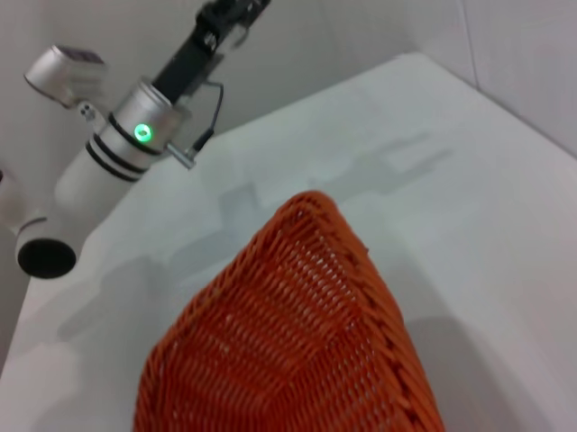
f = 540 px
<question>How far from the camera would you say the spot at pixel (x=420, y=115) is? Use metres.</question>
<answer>0.672 metres</answer>
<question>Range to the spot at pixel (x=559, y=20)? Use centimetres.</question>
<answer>43.9 centimetres</answer>
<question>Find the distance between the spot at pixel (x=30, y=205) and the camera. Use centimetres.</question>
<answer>54.2 centimetres</answer>
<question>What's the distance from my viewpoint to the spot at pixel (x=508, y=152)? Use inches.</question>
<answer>21.8 inches</answer>
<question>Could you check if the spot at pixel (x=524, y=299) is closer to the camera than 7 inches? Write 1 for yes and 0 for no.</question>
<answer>0</answer>
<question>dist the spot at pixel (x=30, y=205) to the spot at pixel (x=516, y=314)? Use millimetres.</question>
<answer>453 millimetres</answer>
